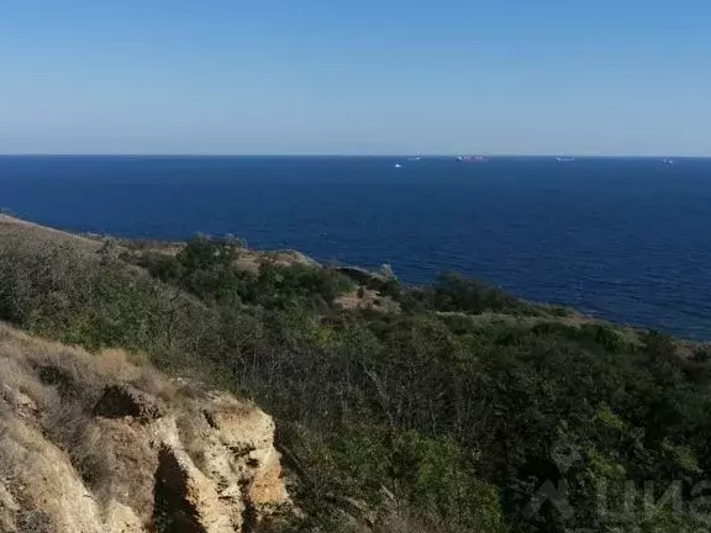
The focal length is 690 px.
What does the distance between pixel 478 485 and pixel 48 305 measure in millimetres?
11403

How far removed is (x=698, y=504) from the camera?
11.8 metres

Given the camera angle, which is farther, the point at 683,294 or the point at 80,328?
the point at 683,294

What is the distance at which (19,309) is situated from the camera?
1681cm

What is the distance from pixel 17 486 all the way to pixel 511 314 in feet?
127

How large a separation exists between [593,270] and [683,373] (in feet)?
115

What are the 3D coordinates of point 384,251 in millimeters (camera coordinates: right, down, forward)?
(3053, -1738, 75771)

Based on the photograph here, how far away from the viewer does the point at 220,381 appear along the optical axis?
42.5 feet

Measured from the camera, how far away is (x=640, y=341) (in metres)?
36.5

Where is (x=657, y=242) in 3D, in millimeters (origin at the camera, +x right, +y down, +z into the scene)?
(34226, -2874, 81367)

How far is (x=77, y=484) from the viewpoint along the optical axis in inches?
314

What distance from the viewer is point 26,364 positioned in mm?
10477

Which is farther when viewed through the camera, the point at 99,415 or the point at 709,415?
the point at 709,415

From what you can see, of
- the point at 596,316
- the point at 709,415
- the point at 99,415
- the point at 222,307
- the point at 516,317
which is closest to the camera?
the point at 99,415

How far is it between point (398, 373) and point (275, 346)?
3559mm

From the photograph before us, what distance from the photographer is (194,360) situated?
14.1 metres

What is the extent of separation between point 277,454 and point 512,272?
56.4 m

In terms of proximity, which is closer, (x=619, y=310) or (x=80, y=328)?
(x=80, y=328)

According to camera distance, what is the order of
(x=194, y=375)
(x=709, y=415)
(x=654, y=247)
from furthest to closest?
(x=654, y=247) > (x=709, y=415) > (x=194, y=375)

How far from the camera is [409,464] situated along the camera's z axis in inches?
435

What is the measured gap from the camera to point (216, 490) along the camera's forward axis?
32.0 ft

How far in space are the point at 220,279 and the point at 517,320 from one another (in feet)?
54.2

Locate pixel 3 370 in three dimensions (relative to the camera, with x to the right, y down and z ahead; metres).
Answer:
(-4.94, 1.46, 9.46)
